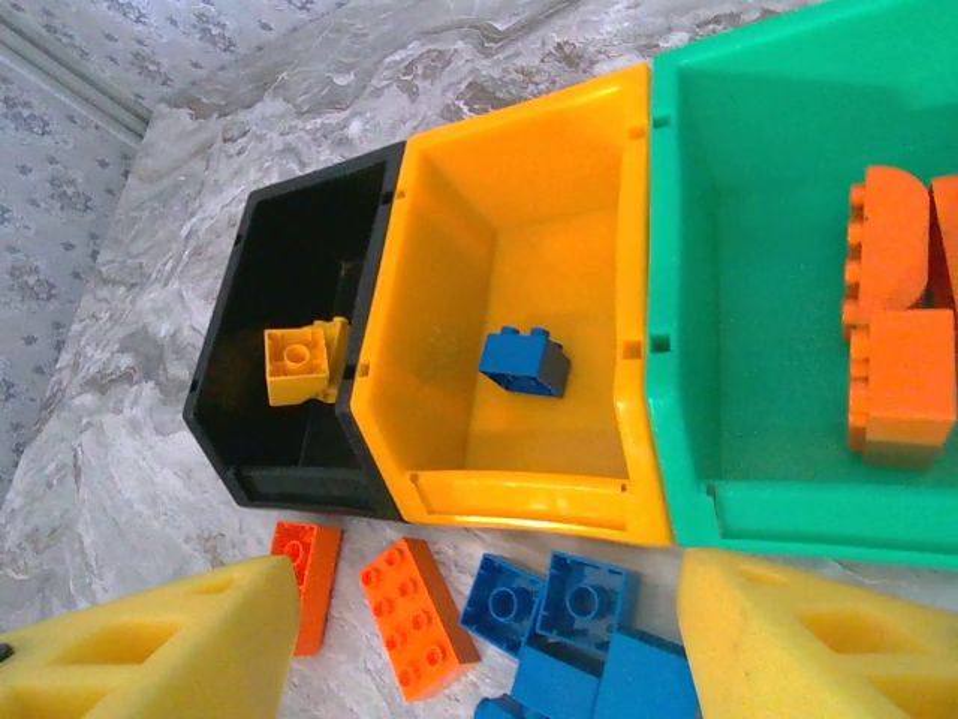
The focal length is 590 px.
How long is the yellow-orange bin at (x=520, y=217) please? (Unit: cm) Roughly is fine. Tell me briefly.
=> The length of the yellow-orange bin at (x=520, y=217) is about 18cm.
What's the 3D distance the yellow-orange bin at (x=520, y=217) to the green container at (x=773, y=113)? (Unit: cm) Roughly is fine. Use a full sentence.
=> The green container at (x=773, y=113) lies at a distance from the yellow-orange bin at (x=520, y=217) of about 13cm.
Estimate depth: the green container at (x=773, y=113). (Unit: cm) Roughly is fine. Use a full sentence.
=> Seen from the camera, the green container at (x=773, y=113) lies at a depth of 23cm.
